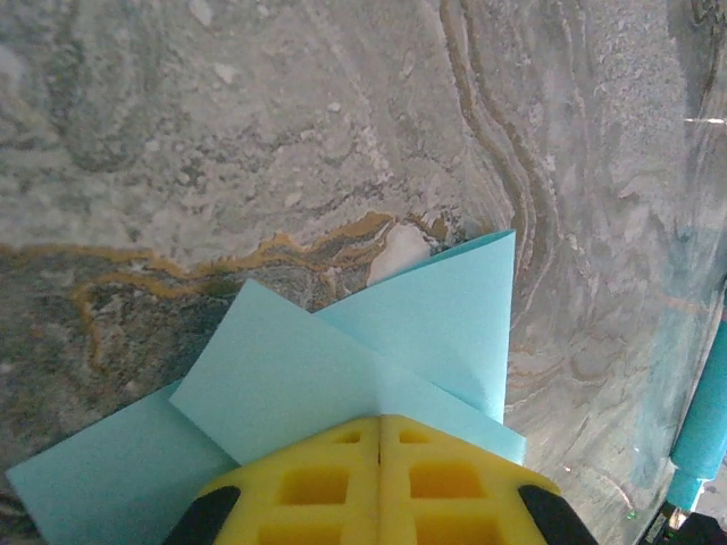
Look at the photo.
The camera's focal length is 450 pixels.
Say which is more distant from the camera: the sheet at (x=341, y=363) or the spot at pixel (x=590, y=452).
the spot at pixel (x=590, y=452)

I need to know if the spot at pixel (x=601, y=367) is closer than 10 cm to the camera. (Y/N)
N

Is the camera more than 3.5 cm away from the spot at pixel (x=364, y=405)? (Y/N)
Y

